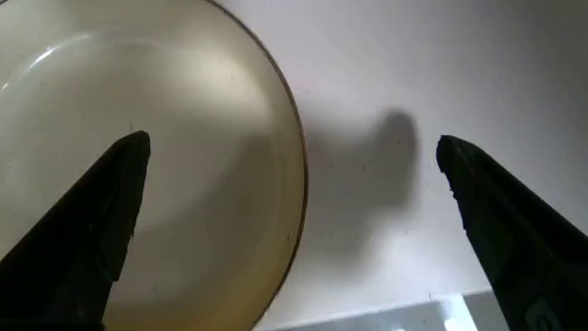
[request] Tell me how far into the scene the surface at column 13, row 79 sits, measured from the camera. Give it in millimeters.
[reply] 157
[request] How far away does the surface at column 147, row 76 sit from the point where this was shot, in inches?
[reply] 6.4
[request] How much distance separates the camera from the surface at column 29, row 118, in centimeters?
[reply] 15.9
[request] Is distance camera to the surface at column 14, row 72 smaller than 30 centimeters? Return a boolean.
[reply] True
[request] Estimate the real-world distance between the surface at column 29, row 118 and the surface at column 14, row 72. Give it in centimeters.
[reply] 2.1
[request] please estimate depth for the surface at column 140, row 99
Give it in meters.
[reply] 0.162
